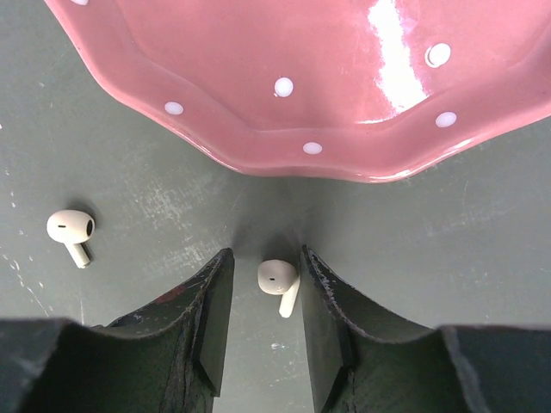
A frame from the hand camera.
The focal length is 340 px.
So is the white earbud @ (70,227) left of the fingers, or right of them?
Left.
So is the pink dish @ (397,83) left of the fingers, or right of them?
Right.
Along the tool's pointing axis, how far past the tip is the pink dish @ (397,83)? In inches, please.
0.9 inches.
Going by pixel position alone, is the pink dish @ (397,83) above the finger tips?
Yes.
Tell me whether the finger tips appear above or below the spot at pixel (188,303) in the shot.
Above.
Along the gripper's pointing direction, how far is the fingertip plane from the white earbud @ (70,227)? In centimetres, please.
0.8 centimetres.
